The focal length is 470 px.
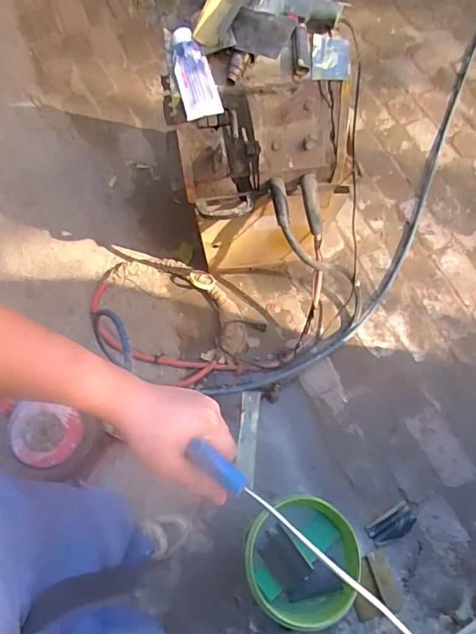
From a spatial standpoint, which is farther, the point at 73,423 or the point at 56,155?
the point at 56,155

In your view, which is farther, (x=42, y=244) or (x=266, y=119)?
(x=42, y=244)

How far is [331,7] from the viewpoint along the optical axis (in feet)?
3.141

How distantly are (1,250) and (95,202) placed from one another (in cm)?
37.3

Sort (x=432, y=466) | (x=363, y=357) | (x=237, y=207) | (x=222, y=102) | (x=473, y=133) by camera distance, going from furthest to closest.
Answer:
(x=473, y=133)
(x=363, y=357)
(x=432, y=466)
(x=237, y=207)
(x=222, y=102)

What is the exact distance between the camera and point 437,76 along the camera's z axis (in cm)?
193.8

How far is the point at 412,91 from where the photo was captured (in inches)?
75.65

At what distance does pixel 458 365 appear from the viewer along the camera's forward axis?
1.447 meters

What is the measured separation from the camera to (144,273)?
161.5cm

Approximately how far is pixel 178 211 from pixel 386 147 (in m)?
0.836

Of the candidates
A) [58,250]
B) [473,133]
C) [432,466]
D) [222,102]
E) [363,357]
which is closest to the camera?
[222,102]

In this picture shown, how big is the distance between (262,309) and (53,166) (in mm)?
962

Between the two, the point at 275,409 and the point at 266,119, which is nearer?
the point at 266,119

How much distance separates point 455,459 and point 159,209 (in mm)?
1269

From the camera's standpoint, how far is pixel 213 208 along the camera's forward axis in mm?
1193

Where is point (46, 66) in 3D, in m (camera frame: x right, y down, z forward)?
(-0.803, -1.050, 1.956)

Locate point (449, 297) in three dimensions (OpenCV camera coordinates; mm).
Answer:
(701, -65, 1545)

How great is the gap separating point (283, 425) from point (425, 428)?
41.8cm

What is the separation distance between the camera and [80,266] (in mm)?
1607

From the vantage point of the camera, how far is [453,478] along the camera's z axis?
1.319 m

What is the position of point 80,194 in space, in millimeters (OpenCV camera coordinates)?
(-583, -453, 1729)

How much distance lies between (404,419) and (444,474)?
17.9 centimetres

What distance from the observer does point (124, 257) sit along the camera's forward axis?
1640 mm
